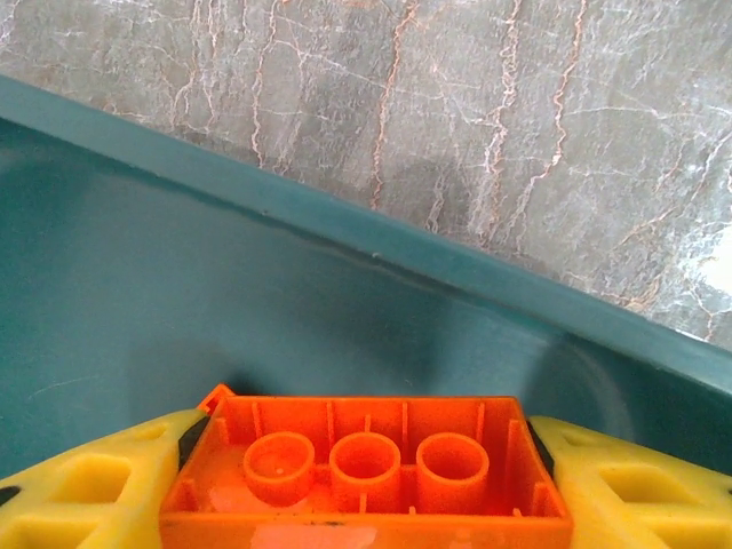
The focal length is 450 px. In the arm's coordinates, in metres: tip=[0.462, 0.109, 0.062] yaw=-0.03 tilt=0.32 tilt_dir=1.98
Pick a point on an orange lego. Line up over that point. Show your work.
Orange lego: at (283, 471)
Where the gripper would land: (372, 438)
Error right in the picture ≈ -0.014 m
Error up in the picture ≈ 0.002 m
Picture right, in the arm's axes = (cos(yaw), sin(yaw)) = (cos(-0.03), sin(-0.03)) = (1.000, -0.030)
Picture up, in the arm's axes = (-sin(yaw), cos(yaw)) = (0.030, 1.000)
Move = error right × picture right + error up × picture up = -0.014 × (1.000, -0.030) + 0.002 × (0.030, 1.000) = (-0.014, 0.002) m
New position = tip + move = (0.462, 0.109) + (-0.014, 0.002) = (0.448, 0.111) m
Distance to move = √((-0.014)² + 0.002²) = 0.014 m
Already lined up (within 0.02 m)? 0.014 < 0.02, so yes
